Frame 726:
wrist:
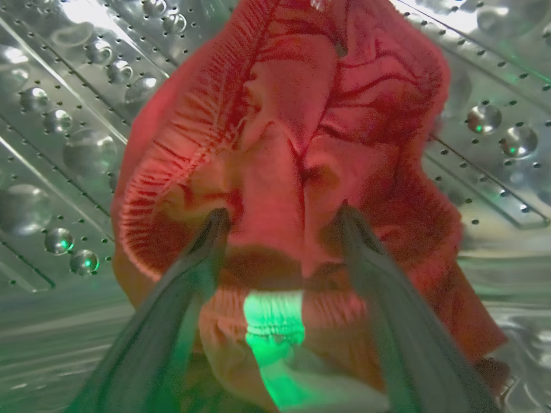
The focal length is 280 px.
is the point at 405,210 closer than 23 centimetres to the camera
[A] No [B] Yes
B
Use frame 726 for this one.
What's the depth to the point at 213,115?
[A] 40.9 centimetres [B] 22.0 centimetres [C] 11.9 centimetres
C
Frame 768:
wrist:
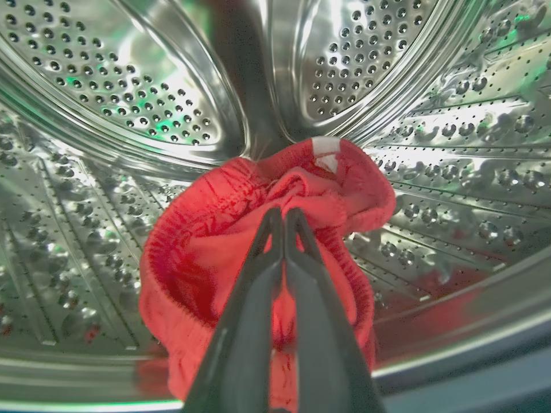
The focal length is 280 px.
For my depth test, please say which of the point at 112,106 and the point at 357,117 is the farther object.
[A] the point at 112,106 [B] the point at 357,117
B
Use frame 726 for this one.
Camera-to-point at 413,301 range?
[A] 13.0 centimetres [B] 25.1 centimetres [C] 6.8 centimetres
C
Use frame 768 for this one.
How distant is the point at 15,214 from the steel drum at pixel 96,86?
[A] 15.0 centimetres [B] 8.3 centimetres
A
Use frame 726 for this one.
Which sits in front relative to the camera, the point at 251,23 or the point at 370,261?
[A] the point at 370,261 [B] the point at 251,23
A
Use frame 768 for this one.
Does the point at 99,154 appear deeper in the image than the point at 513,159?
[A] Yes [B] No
A
